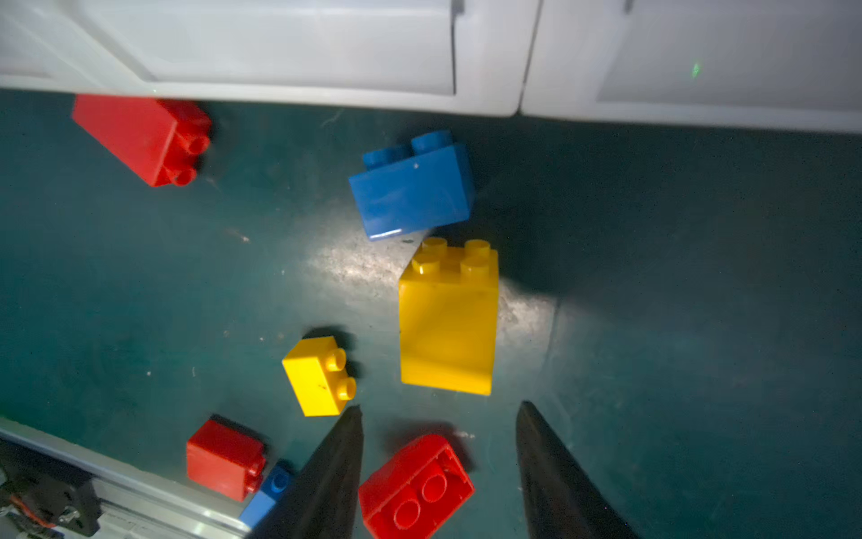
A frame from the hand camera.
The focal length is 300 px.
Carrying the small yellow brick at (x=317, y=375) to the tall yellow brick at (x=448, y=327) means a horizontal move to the right in the frame.
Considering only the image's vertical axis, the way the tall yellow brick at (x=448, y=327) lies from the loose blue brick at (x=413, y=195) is down.
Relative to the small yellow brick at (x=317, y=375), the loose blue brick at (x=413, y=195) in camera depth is closer.
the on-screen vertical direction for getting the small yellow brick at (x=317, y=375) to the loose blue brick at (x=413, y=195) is up
